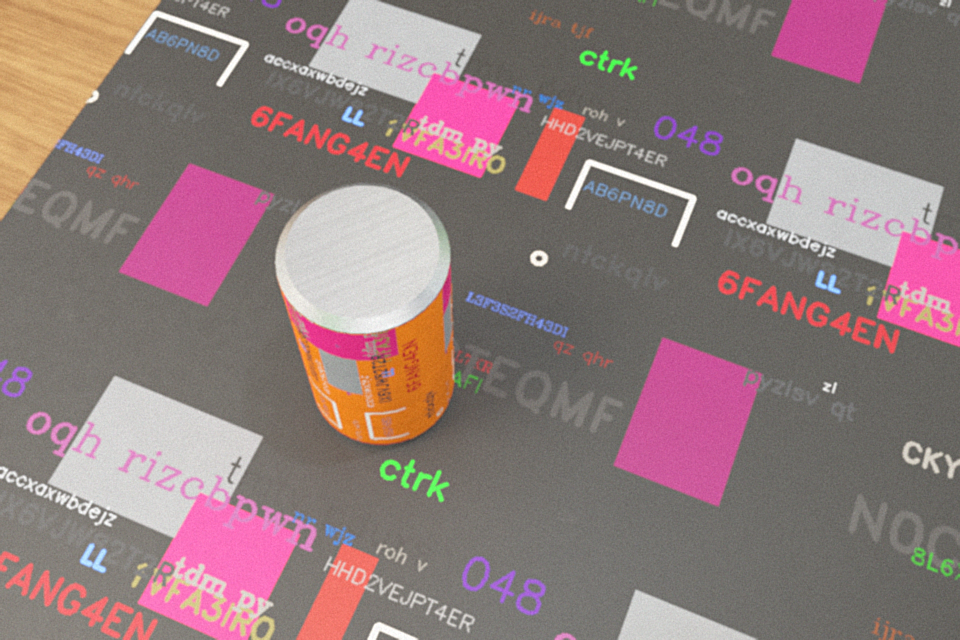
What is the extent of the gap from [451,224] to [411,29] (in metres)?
0.131

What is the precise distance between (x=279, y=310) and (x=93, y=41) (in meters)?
1.442

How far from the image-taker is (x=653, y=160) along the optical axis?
58.9 centimetres

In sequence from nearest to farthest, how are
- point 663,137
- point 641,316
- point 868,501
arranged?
point 868,501 < point 641,316 < point 663,137

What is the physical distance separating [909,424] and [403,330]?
0.838 feet

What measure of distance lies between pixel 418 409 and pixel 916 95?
0.333 meters

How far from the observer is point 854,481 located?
50.9 centimetres

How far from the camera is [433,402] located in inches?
19.46

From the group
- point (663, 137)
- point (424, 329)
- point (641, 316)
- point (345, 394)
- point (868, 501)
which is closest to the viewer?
point (424, 329)

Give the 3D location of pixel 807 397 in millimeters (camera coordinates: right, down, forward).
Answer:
(154, 36, 528)

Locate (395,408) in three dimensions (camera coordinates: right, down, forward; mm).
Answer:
(-36, 38, 475)

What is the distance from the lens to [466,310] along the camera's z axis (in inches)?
21.55

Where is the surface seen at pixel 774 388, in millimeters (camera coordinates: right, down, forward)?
(139, 32, 530)

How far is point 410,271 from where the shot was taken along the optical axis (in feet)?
1.368

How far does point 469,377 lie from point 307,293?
137 millimetres

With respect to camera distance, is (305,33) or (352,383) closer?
(352,383)

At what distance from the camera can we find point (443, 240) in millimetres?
426

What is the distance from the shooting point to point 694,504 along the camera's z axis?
0.503 meters

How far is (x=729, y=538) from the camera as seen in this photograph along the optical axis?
496 mm

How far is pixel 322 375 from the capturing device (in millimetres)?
458

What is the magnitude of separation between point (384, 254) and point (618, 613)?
7.40 inches

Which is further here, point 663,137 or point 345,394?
point 663,137
